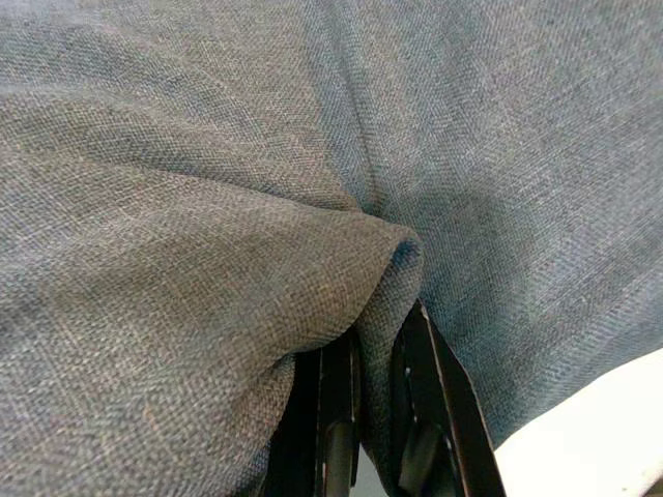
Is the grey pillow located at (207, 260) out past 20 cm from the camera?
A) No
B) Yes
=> A)
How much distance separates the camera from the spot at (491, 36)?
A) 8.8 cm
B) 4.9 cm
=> A)
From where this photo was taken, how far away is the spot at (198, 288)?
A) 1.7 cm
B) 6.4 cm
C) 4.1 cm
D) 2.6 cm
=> B)
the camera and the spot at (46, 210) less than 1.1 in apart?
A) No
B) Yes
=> A)
